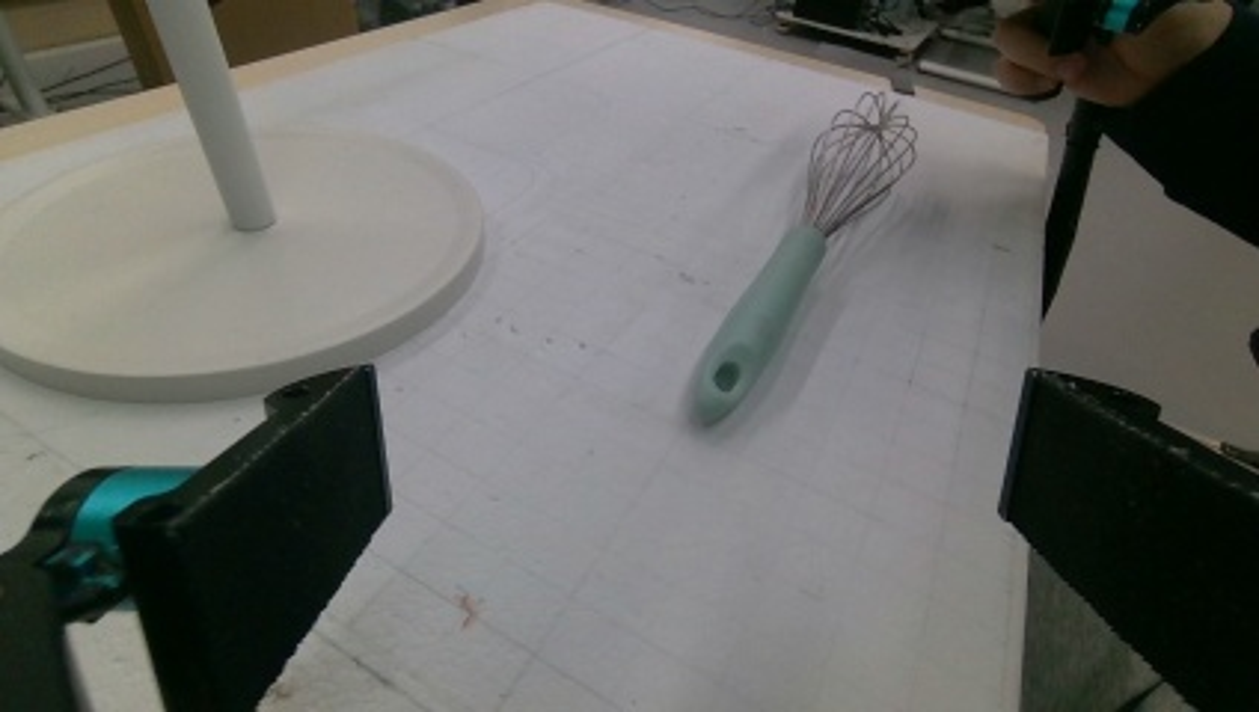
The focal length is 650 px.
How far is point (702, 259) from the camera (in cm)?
33.2
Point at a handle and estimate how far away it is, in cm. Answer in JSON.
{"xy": [746, 342], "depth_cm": 25.1}
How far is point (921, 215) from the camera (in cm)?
39.7
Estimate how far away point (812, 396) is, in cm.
26.4
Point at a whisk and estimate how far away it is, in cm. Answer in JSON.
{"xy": [862, 155], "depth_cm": 46.0}
